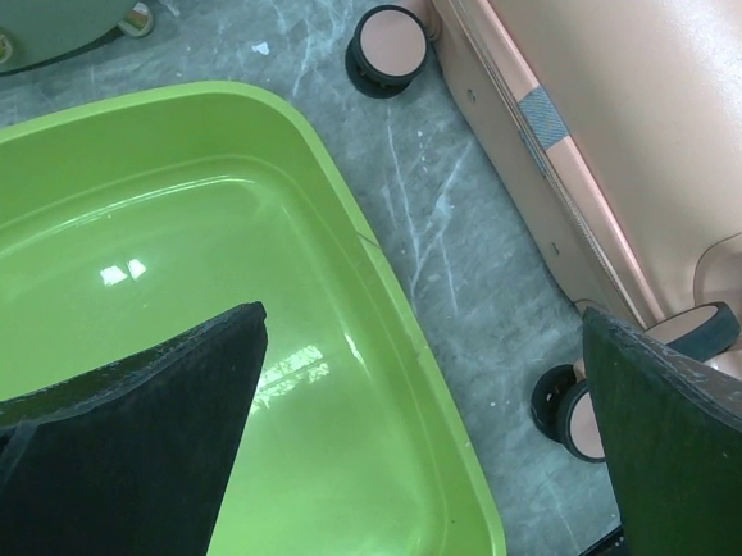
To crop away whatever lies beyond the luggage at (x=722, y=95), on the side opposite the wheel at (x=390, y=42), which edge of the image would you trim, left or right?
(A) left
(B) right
(B)
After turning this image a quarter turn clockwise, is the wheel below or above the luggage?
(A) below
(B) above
(B)
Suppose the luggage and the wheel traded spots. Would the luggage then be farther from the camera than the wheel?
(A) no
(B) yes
(B)
